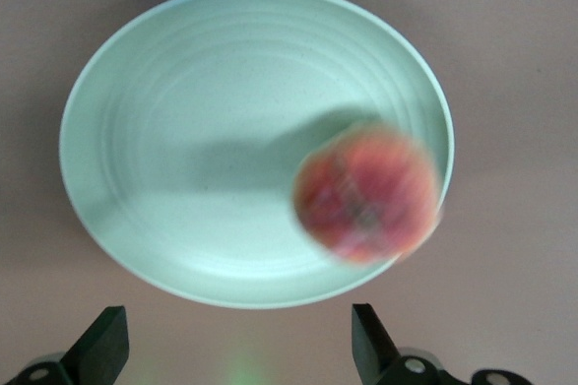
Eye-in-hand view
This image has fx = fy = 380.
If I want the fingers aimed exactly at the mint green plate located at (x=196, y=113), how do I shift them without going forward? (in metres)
0.028 m left and 0.088 m up

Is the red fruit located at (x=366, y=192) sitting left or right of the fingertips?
Right

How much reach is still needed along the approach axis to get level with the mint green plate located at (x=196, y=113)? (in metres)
0.066 m

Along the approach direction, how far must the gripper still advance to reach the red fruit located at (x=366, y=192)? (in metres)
0.045 m

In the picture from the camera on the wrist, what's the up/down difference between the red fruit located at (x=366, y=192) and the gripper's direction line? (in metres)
0.045 m up

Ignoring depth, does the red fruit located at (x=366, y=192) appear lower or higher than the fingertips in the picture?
Higher

